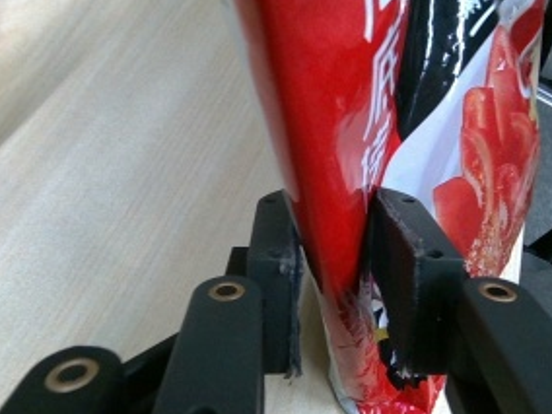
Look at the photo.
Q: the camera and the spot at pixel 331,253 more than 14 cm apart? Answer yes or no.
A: no
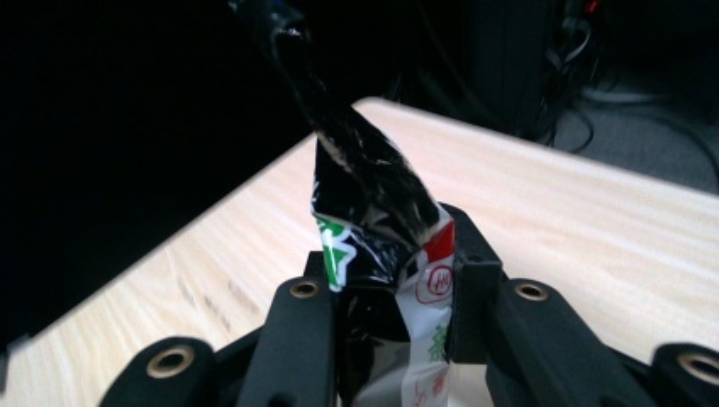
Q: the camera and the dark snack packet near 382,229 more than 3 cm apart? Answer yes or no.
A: yes
